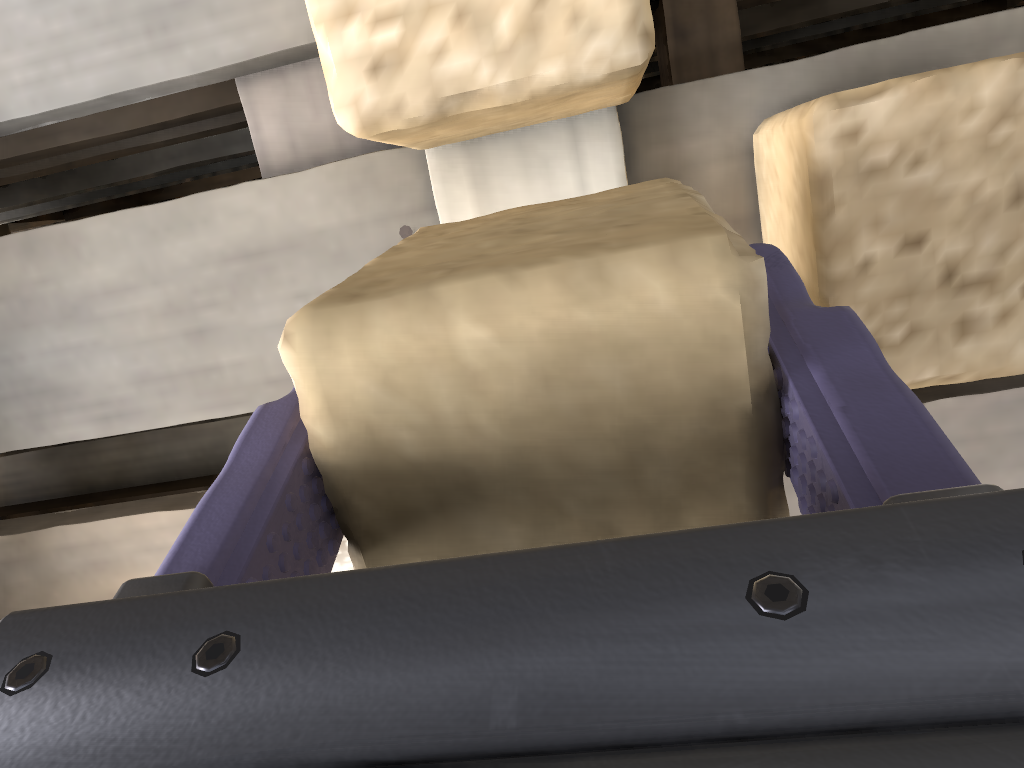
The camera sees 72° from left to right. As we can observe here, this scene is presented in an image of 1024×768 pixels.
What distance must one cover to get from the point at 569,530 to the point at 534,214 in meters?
0.079

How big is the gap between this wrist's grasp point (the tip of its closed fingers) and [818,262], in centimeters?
10.2

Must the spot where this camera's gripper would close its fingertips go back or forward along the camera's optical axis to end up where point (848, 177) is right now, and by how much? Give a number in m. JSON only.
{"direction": "forward", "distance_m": 0.045}

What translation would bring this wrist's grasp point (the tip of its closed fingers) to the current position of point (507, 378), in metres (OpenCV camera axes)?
(-0.008, 0.012, -0.048)

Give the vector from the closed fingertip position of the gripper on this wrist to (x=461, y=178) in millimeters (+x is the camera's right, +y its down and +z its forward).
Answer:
(-27, -67, 120)

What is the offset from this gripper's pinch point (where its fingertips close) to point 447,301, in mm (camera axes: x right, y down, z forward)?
(-17, 0, -47)

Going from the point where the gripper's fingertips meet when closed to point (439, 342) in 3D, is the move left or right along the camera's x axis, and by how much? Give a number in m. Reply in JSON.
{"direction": "left", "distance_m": 0.018}

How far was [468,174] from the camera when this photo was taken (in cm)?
27.1

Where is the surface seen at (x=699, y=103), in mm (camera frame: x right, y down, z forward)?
(72, -107, 269)

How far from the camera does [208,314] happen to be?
31.5 centimetres

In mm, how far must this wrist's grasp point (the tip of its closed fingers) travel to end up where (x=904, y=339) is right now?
121

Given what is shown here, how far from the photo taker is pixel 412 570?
0.225 ft

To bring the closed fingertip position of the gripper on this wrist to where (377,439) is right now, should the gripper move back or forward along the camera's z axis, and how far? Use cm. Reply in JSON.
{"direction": "back", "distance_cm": 4.1}

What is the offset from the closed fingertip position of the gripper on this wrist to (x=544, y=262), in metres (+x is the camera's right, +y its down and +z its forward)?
(-0.003, -0.005, -0.047)

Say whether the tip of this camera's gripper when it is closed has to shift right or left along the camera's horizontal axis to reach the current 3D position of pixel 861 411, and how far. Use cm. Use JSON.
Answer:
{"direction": "right", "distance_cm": 3.7}

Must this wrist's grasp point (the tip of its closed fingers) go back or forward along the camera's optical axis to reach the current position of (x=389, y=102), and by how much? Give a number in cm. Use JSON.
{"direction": "forward", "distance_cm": 3.9}

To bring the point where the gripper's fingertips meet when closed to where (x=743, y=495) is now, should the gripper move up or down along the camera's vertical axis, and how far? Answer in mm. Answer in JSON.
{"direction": "down", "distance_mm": 30}

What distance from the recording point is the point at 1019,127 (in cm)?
18.8

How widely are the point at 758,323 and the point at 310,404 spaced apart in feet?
0.223

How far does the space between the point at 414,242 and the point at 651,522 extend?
8.6 centimetres
